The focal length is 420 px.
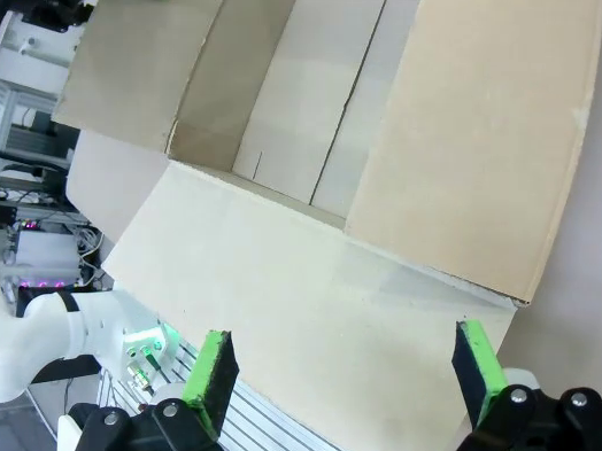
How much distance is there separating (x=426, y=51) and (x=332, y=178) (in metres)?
0.20

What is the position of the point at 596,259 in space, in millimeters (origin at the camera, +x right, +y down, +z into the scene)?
(241, 29, 278)

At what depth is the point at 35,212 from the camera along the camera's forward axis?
1744mm

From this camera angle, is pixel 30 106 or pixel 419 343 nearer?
pixel 419 343

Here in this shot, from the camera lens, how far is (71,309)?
1.915 feet

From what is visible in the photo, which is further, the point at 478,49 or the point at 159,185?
the point at 159,185

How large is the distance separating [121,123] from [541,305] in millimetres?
417

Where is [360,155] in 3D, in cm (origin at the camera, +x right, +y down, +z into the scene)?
(5.7, -6.8, 39.8)

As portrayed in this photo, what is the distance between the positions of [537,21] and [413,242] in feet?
0.53

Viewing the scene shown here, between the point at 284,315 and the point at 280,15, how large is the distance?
352 millimetres

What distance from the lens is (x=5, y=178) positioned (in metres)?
1.74

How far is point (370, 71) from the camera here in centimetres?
39.8

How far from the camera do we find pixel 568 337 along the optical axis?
11.24 inches

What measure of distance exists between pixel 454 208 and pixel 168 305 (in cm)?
24.1

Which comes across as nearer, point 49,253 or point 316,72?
point 316,72

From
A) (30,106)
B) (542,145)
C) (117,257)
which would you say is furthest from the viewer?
(30,106)

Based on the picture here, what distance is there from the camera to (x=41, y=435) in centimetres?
227.4

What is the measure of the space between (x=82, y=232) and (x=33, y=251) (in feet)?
1.05

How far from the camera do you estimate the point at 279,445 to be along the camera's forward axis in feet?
1.86

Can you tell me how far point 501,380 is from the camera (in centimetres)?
9.8

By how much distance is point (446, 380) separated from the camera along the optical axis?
0.23 m

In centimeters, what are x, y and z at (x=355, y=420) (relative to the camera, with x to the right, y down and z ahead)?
(3.2, 12.1, 23.6)

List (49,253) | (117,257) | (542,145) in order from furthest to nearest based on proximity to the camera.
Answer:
(49,253) > (117,257) > (542,145)
